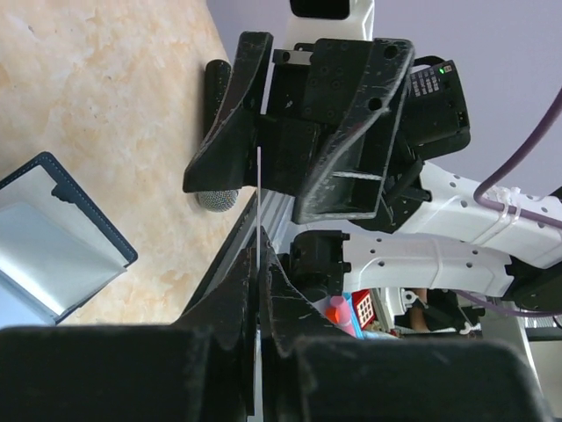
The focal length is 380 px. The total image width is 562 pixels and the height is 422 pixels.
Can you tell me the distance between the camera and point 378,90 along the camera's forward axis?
0.206 m

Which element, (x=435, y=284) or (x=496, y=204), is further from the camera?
(x=435, y=284)

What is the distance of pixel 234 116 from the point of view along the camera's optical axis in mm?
218

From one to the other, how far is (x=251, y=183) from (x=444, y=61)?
17.1 cm

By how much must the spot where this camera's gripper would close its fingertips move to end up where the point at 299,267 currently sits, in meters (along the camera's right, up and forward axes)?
(0.032, -0.054, 0.343)

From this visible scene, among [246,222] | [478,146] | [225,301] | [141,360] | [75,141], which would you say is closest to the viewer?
[141,360]

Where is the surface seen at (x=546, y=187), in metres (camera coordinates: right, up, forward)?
(0.484, 0.043, 0.720)

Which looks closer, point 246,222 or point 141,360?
point 141,360

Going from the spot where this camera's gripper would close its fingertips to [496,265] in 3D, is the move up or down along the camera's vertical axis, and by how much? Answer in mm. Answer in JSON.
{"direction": "down", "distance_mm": 44}

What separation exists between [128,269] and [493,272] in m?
0.400

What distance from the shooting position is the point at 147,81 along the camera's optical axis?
431 mm

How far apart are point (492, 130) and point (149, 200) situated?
1.926 feet

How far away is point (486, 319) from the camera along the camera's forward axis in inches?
39.43

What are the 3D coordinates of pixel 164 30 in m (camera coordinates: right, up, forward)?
(-0.152, 0.235, 0.482)

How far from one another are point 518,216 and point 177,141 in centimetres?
38.2

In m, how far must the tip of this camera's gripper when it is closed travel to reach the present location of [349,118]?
0.096

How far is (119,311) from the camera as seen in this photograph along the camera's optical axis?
1.091ft

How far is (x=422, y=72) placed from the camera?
0.292m

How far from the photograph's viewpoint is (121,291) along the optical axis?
13.31 inches

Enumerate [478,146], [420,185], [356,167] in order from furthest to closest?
[478,146], [420,185], [356,167]

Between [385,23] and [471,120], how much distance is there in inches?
8.80

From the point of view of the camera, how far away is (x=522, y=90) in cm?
62.7

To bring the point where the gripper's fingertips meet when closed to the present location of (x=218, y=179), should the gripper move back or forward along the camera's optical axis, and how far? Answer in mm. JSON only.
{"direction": "forward", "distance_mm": 67}

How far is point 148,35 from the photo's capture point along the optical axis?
44.7 cm

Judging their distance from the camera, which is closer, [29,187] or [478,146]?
[29,187]

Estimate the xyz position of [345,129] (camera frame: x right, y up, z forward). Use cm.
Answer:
(3.2, 4.1, 19.6)

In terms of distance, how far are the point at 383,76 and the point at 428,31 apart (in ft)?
1.594
